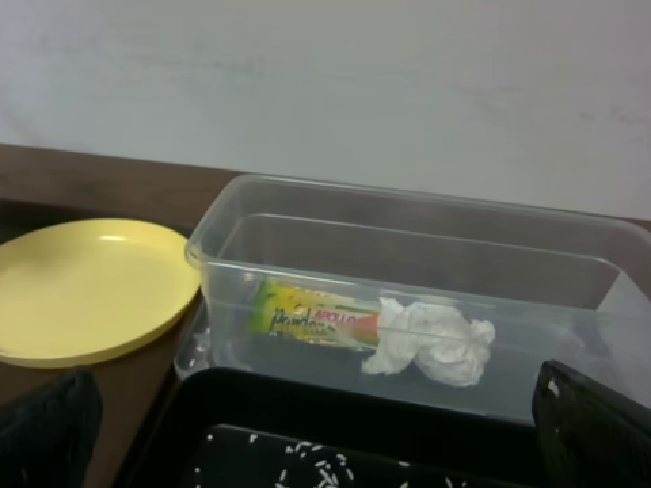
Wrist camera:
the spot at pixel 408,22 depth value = 0.52 m
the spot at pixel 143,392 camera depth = 0.28 m
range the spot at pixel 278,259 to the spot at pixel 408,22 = 0.34 m
